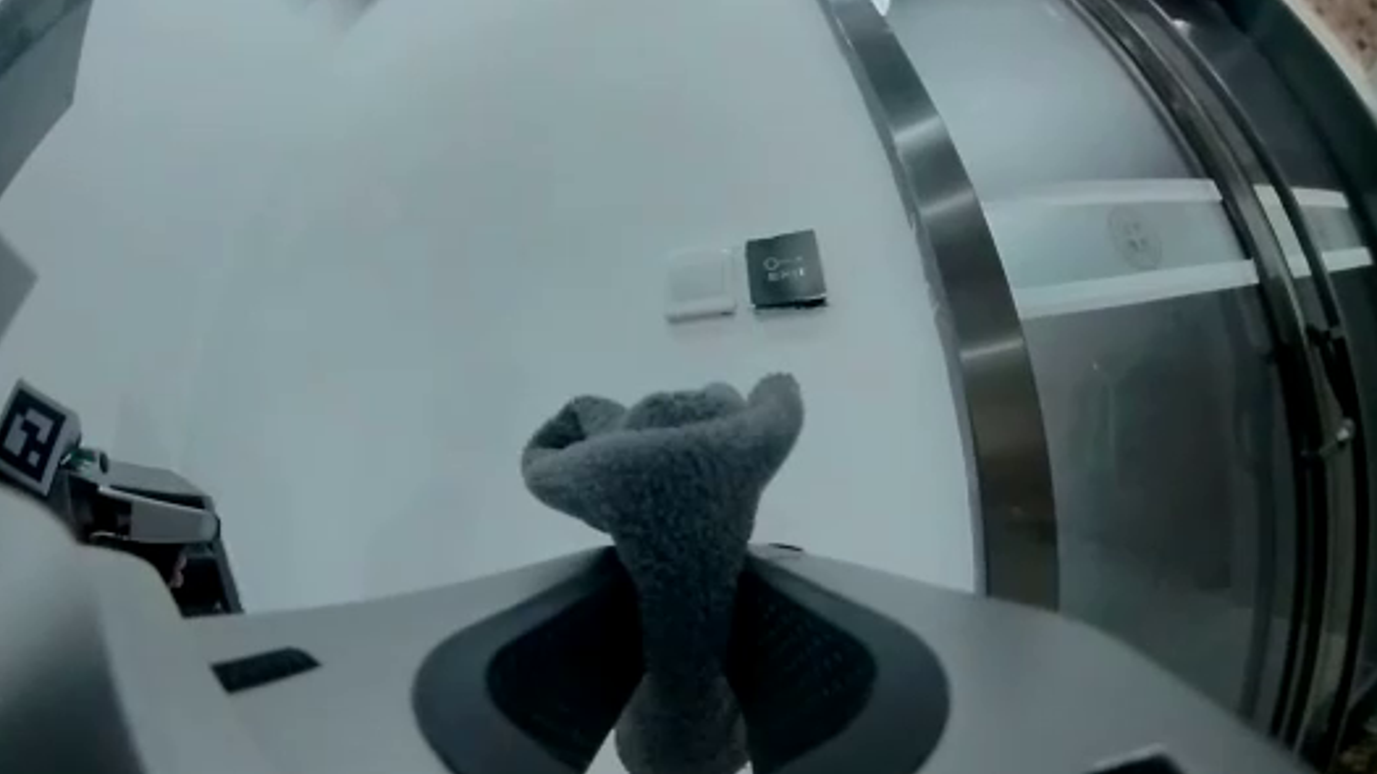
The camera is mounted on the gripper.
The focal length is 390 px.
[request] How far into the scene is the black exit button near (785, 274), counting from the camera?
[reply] 424 mm.
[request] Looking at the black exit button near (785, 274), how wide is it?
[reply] 81 mm.
